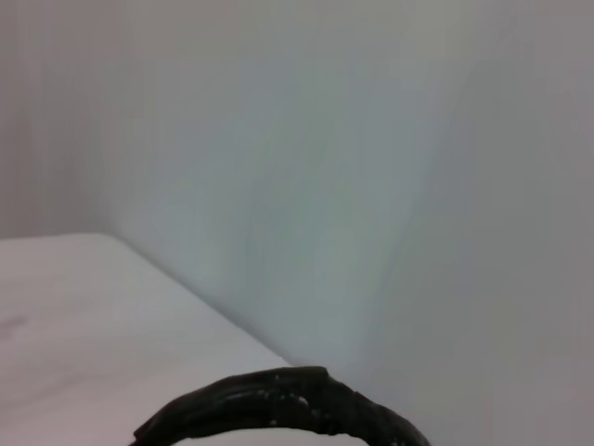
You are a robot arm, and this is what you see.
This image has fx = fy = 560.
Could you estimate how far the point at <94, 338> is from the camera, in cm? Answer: Looks like 50.8 centimetres.
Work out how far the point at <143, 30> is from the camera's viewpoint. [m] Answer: It's 0.645 metres away.
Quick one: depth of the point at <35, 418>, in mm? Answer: About 397 millimetres.
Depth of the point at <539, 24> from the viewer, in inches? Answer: Roughly 13.6 inches from the viewpoint.
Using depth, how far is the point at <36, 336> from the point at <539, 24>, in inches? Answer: Roughly 18.1 inches in a straight line.
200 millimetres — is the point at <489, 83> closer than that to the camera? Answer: no
